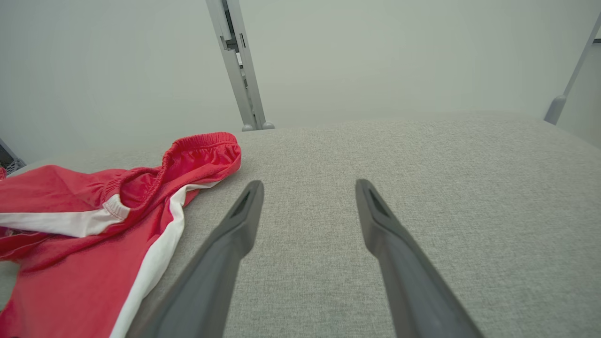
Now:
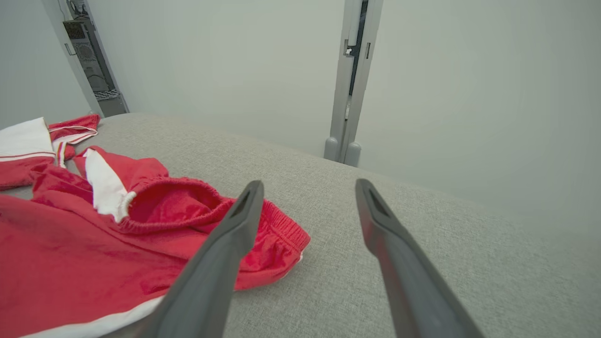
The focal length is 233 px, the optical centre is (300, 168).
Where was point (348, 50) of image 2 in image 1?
[227, 45]
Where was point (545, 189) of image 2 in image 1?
[414, 104]
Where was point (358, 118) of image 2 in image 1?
[260, 100]
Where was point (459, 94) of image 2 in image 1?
[324, 54]
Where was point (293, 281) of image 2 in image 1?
[210, 199]
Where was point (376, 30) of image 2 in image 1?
[242, 22]
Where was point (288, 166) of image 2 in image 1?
hidden
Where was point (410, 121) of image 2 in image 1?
[299, 88]
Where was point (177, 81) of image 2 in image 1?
[78, 126]
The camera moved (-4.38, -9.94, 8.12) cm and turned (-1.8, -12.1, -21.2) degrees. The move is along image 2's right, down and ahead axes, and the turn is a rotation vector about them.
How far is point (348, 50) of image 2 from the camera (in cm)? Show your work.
In image 1: (227, 45)
Lens distortion: small
Corrected for the turn = (227, 45) rotated by (1.8, 12.1, 21.2) degrees = (326, 29)
Parallax in x = 326 - 348 = -22 px
Pixels from centre = 326 - 300 = 26 px
Depth = (focal length * move right - pixels from centre * move ahead) / parallax = (233 * (-4.38) - 26 * 8.12) / (-22) = (-1020.54 - 211.12) / (-22) = -1231.66 / (-22) = 56.0 cm
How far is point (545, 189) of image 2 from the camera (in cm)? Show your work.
In image 1: (414, 104)
Lens distortion: too large to triangulate
Depth by eye: about 52.2 cm
